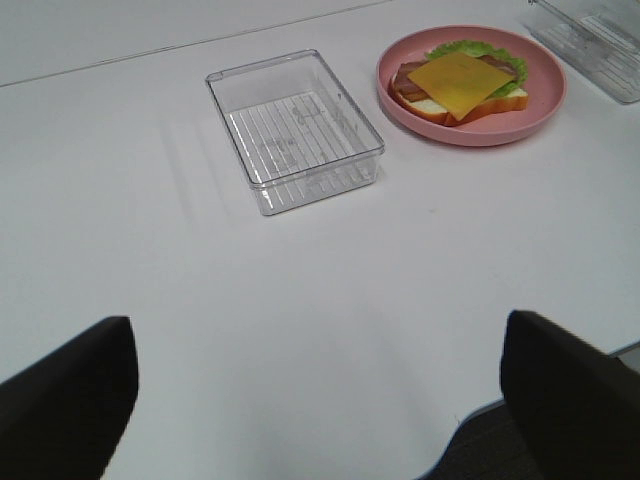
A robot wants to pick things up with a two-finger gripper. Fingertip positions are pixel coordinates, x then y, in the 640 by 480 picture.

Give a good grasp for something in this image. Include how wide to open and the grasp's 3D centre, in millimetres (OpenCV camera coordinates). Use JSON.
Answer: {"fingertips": [[220, 154], [244, 147]], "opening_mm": 26, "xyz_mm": [-89, -70, 516]}

